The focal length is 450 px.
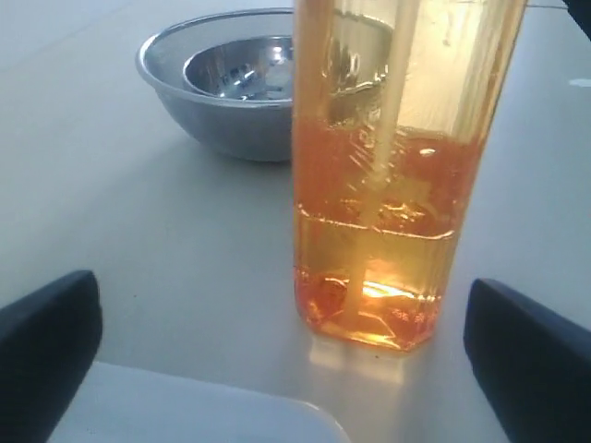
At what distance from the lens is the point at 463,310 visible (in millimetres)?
255

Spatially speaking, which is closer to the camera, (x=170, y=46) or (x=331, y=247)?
(x=331, y=247)

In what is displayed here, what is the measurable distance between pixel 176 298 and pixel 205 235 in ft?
0.181

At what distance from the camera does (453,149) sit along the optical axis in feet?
0.532

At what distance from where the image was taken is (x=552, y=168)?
352mm

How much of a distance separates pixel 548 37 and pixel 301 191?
51.8 centimetres

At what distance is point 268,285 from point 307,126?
13.5 centimetres

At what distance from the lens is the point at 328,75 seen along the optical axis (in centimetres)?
15.7

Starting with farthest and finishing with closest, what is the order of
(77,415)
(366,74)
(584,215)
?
(584,215)
(77,415)
(366,74)

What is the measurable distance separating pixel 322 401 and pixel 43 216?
257mm

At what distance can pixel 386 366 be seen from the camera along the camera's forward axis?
231mm

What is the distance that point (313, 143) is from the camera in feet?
0.575

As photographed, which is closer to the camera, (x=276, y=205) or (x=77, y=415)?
(x=77, y=415)

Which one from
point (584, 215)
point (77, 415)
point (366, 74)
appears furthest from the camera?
point (584, 215)

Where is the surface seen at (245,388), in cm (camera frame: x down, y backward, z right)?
(9.4, -22.8, -2.4)

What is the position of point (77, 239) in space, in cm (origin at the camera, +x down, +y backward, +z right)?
(2.7, -32.6, -15.4)

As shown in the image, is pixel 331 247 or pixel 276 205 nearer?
pixel 331 247

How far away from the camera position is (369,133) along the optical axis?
16.5 centimetres

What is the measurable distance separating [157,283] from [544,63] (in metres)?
0.468

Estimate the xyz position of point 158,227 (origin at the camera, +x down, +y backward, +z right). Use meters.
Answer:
(0.019, -0.329, -0.098)

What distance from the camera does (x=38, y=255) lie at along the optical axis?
31.7 centimetres

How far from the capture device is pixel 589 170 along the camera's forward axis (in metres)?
0.347
